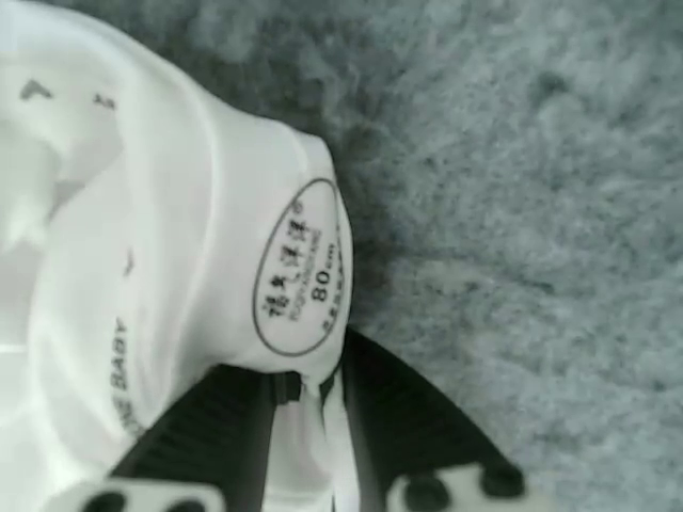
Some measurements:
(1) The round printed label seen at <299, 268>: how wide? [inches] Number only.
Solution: 0.6
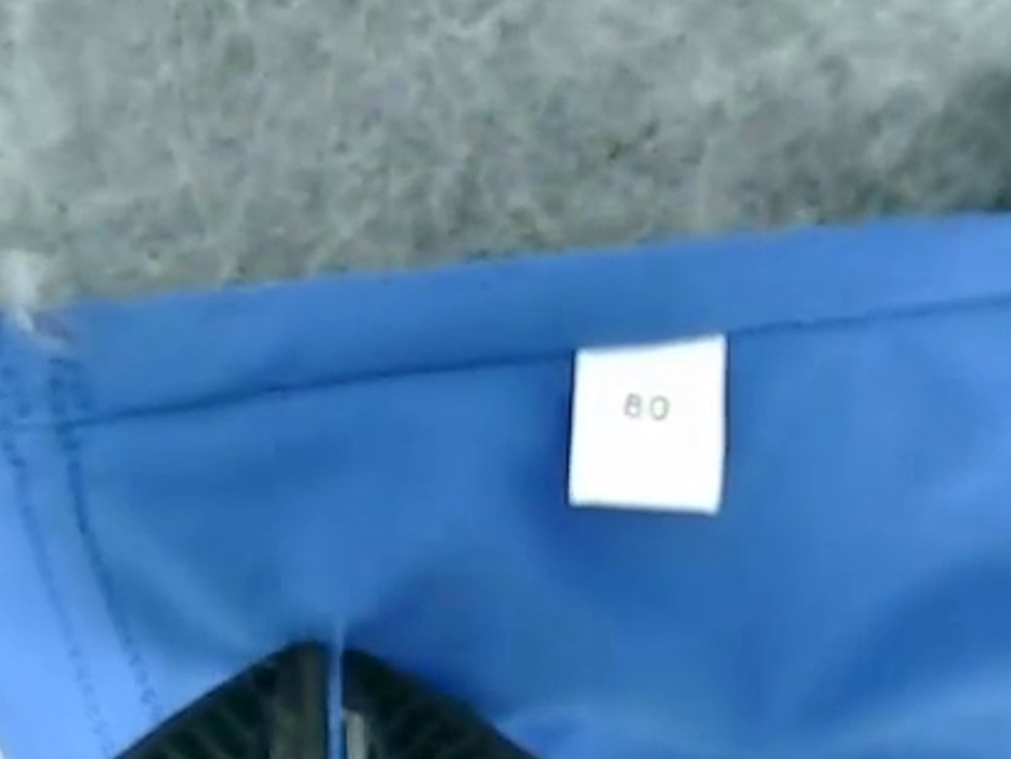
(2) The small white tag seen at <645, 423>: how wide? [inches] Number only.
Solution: 0.6
